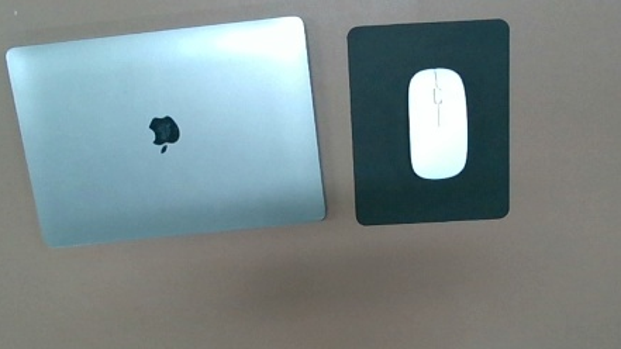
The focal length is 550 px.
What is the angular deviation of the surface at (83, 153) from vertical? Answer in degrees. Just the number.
88
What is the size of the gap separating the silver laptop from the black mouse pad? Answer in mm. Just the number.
33
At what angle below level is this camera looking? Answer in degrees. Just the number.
78
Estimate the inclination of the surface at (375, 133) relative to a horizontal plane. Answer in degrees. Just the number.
0
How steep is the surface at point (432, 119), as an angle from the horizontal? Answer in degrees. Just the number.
0
